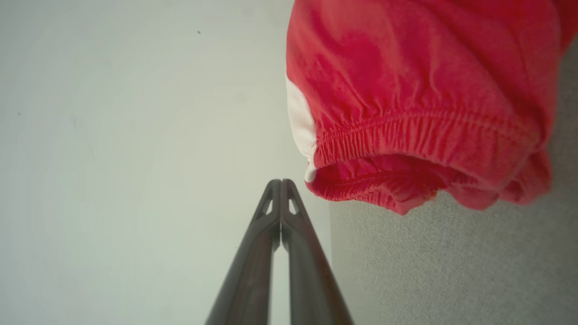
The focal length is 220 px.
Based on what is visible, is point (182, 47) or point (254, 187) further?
point (254, 187)

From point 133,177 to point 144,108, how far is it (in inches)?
6.64

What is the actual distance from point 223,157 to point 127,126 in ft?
0.70

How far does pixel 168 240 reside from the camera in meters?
0.59

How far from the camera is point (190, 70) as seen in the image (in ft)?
1.46

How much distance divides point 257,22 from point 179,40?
0.16 meters

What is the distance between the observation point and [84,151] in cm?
47.0

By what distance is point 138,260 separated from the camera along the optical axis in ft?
1.95

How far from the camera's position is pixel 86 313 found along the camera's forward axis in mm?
602

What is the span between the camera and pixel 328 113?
0.15 meters

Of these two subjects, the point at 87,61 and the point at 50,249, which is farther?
the point at 50,249

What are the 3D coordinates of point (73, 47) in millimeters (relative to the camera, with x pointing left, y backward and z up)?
(413, -398, 221)

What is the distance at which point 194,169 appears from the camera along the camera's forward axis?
52.6 cm

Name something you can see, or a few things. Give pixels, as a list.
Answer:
- garment (420,104)

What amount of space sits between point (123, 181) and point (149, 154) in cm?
9.8

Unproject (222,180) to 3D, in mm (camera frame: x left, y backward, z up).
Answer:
(165, -549, -45)

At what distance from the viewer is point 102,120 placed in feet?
1.49
